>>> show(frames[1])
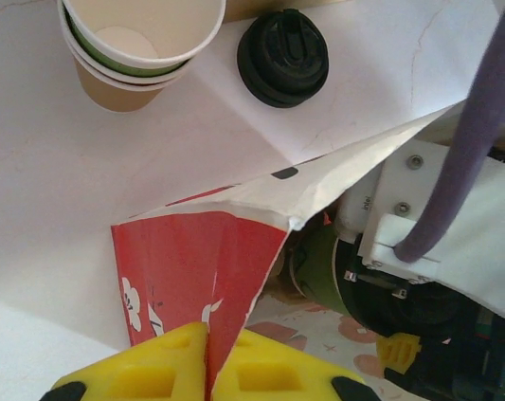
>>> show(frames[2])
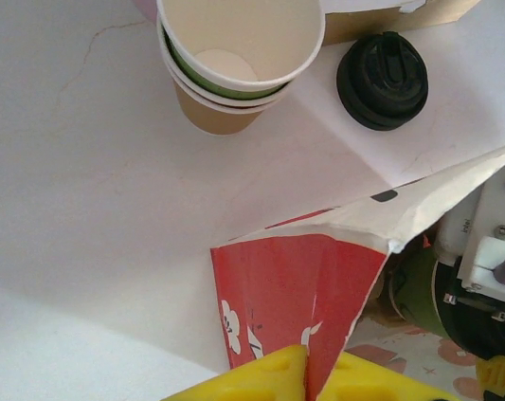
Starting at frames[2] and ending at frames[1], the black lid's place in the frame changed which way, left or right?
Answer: left
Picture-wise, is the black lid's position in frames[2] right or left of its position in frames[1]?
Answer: right
